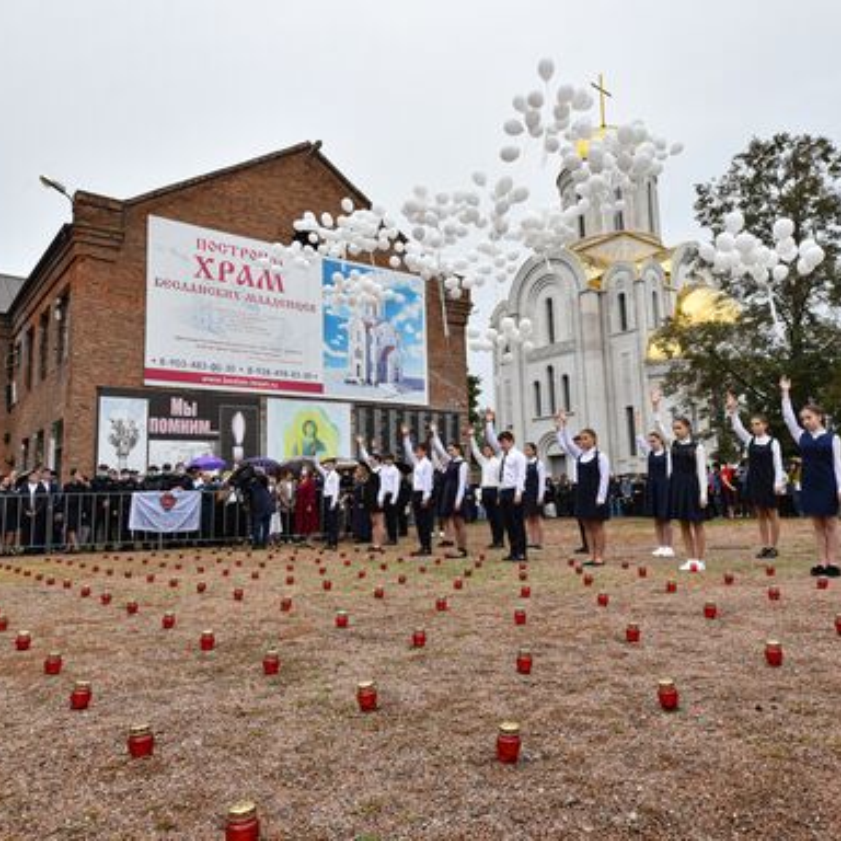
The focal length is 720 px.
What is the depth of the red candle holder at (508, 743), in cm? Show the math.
Opposite edges: (508, 722), (508, 764)
Actual size ≈ 18.7 cm
Apparent size = 764 - 722 = 42 px
Depth = focal length × actual size / apparent size = 720 × 18.7 / 42 = 320.6 cm
